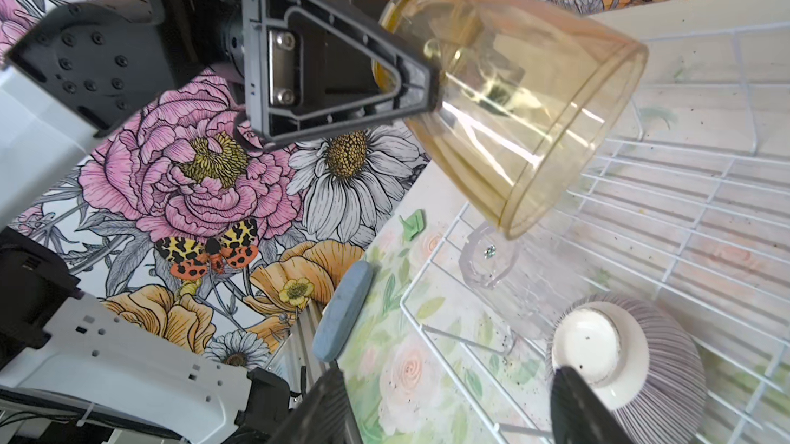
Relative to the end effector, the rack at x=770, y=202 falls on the right.
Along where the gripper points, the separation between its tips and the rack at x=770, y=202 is 19.6 centimeters.
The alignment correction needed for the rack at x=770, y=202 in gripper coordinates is 27.0 centimeters to the right and 6.3 centimeters down.
